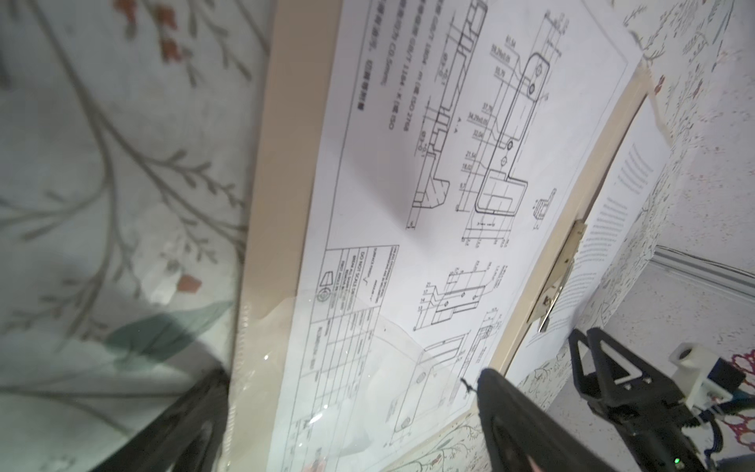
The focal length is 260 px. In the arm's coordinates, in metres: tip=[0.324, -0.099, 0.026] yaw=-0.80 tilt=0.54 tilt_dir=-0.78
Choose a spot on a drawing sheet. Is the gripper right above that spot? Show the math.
Drawing sheet: at (476, 91)
Spot straight below the gripper: (325, 341)
Offset right in the picture ≈ 0.070 m
Offset up in the picture ≈ 0.089 m
Picture right, in the arm's axes = (cos(yaw), sin(yaw)) = (cos(-0.80), sin(-0.80)) = (0.697, -0.717)
Picture up, in the arm's axes = (-sin(yaw), cos(yaw)) = (0.717, 0.697)
Move = offset right · picture right + offset up · picture up = 0.070 · (0.697, -0.717) + 0.089 · (0.717, 0.697) = (0.113, 0.012) m
Goal = tip + move = (0.324, -0.099) + (0.113, 0.012) = (0.437, -0.087) m
Length of the move = √(0.113² + 0.012²) = 0.114 m
Lined up (within 0.02 m)? 0.114 ≥ 0.02, so no
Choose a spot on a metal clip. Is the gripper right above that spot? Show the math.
Metal clip: at (564, 261)
Spot straight below the gripper: (325, 341)
Offset right in the picture ≈ 0.240 m
Offset up in the picture ≈ -0.040 m, after correcting for the viewing angle (in raw pixels, the point is above the landing spot)
Picture right, in the arm's axes = (cos(yaw), sin(yaw)) = (cos(-0.80), sin(-0.80)) = (0.697, -0.717)
Picture up, in the arm's axes = (-sin(yaw), cos(yaw)) = (0.717, 0.697)
Move = offset right · picture right + offset up · picture up = 0.240 · (0.697, -0.717) + (-0.040) · (0.717, 0.697) = (0.139, -0.200) m
Goal = tip + move = (0.324, -0.099) + (0.139, -0.200) = (0.463, -0.299) m
Length of the move = √(0.139² + (-0.200)²) = 0.244 m
Lined up (within 0.02 m)? 0.244 ≥ 0.02, so no
